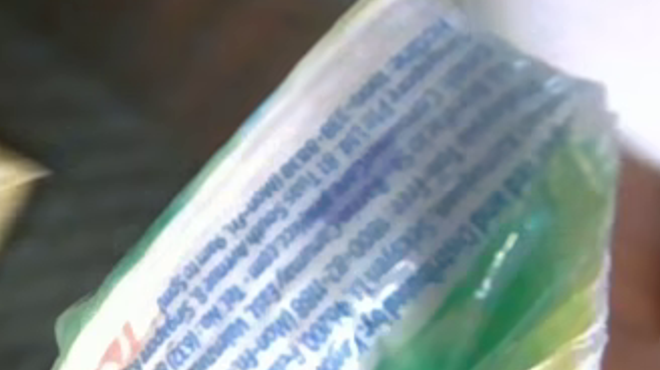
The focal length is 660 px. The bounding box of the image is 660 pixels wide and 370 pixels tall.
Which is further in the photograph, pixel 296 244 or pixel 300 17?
pixel 300 17

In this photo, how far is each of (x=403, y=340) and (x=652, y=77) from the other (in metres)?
0.615

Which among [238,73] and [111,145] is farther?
[238,73]

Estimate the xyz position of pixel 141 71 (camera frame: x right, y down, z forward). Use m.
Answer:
(-0.131, -0.079, 0.444)

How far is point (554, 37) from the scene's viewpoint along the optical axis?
2.034 feet

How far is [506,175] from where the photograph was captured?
6.9 cm

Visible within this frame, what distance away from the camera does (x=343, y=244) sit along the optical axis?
66 mm

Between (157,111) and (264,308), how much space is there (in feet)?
1.316

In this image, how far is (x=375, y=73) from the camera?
7.4 centimetres

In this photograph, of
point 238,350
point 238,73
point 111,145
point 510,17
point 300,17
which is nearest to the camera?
point 238,350

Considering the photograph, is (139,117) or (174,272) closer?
(174,272)

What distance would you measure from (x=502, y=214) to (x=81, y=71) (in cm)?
40.7

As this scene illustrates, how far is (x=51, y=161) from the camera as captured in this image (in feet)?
1.308

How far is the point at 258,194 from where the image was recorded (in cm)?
7.0

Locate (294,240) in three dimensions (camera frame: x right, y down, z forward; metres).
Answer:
(-0.004, 0.006, 0.067)

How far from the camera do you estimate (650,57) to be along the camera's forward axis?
1.943ft

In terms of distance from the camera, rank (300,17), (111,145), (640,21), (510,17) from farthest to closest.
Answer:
1. (510,17)
2. (640,21)
3. (300,17)
4. (111,145)

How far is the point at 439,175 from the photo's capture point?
0.068 metres

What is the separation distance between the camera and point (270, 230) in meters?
0.068

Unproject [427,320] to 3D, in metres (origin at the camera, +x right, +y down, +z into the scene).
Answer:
(0.009, 0.013, 0.063)

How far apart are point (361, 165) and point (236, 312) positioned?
2.0 centimetres

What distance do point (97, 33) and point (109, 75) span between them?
1.21 inches

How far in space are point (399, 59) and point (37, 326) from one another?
14.43 inches
